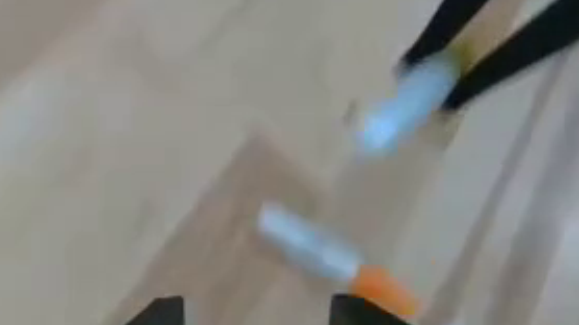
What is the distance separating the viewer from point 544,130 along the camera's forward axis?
426 mm

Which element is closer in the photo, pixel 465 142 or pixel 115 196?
pixel 115 196

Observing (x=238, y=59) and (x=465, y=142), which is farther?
(x=465, y=142)

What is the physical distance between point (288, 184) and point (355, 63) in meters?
0.086

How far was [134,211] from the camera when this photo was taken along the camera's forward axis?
0.870 feet

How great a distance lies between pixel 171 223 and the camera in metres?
0.272

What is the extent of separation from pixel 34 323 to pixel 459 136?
249 mm

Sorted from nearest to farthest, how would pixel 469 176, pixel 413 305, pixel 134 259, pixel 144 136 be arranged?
pixel 134 259
pixel 144 136
pixel 413 305
pixel 469 176

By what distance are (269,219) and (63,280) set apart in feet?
0.301

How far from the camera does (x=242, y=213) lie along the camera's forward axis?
0.292 m

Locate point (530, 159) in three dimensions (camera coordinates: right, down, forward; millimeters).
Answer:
(136, -1, 408)

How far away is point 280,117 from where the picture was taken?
1.057ft

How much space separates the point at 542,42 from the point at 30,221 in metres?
0.178

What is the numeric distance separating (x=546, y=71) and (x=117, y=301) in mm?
319

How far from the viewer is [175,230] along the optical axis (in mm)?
272

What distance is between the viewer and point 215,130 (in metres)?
0.300

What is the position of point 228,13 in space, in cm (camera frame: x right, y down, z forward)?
(-3.0, -7.1, 32.8)

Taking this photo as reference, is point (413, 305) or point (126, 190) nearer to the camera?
point (126, 190)

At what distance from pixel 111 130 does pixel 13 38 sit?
53mm

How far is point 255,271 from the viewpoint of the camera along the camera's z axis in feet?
0.933

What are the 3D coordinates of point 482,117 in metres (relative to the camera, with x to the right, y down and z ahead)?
(0.106, -0.024, 0.399)

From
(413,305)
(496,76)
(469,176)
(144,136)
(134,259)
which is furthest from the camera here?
(469,176)

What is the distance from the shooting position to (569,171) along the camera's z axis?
1.389 ft
